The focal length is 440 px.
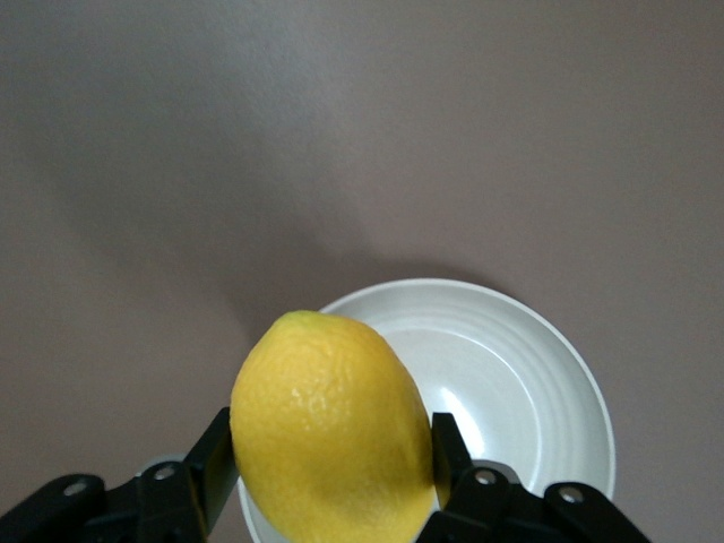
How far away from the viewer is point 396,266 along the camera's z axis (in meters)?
0.25

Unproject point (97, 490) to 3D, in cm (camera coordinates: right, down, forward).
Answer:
(-6.4, 5.1, 10.3)

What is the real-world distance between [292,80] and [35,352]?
0.21 m

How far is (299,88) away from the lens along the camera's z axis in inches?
9.73

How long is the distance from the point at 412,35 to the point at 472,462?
22.6 centimetres

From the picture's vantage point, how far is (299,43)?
0.25 m

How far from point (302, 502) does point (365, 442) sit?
0.081 feet

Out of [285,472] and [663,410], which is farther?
[663,410]

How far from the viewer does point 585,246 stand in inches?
9.91

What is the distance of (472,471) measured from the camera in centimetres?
11.6

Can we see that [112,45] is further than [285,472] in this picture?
Yes

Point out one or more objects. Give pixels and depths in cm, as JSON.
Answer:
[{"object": "yellow lemon", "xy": [333, 431], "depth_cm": 12.3}]

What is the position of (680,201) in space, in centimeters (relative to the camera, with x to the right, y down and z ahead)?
(18.2, -4.3, 25.2)

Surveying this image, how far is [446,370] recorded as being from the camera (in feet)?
0.81

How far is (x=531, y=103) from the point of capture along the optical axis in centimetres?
24.9

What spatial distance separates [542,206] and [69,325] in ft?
0.92

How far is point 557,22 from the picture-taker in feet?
0.81

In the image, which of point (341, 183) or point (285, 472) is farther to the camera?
point (341, 183)
